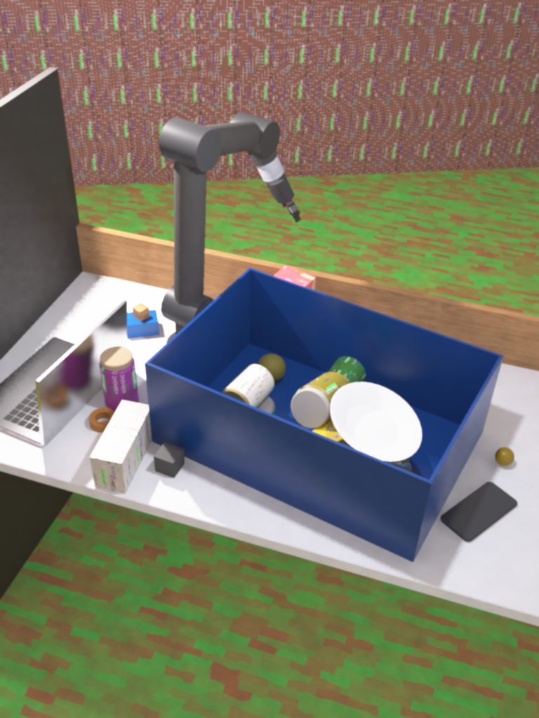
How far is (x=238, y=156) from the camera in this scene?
398.7 centimetres

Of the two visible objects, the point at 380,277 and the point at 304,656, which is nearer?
the point at 304,656

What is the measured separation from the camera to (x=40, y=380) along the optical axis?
1.580 meters

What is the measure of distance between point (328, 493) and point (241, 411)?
0.226 m

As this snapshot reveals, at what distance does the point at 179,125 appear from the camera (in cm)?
162.0

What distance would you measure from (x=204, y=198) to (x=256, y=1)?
7.211 feet

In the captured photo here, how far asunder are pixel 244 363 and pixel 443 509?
1.946 feet

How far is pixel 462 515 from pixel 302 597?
77.5 cm

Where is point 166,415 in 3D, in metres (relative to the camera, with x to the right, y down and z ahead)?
(-0.210, 0.115, 1.651)

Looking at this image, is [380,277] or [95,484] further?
[380,277]

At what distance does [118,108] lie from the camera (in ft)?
12.308

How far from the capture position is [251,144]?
6.168 feet

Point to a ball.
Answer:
[504,456]

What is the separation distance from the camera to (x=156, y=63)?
3643 millimetres

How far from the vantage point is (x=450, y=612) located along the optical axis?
2.193 m

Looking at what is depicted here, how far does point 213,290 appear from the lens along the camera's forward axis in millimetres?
2113

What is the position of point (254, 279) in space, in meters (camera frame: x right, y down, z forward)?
(-0.035, -0.183, 1.864)

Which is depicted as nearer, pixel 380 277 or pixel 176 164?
pixel 176 164
